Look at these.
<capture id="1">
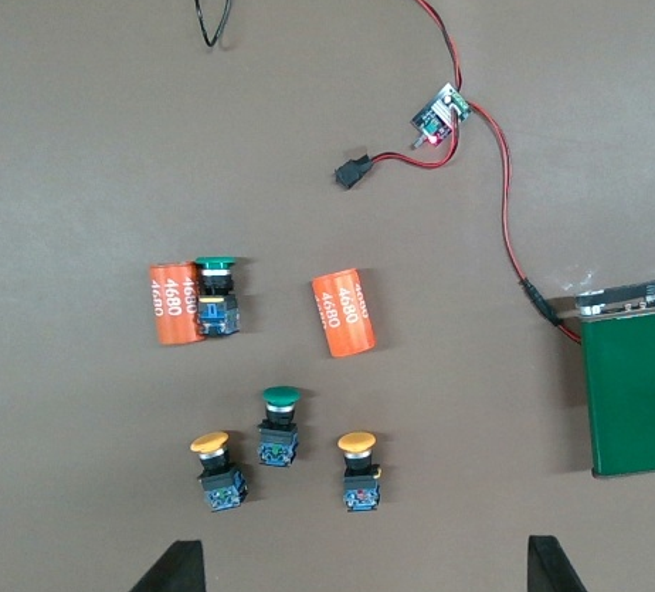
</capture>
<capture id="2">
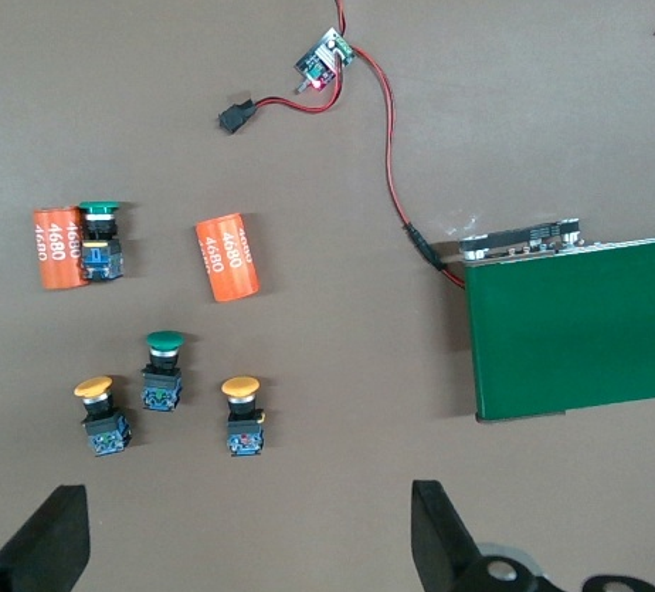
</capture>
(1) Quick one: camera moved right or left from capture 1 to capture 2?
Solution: right
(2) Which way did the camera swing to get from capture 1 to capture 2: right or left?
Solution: right
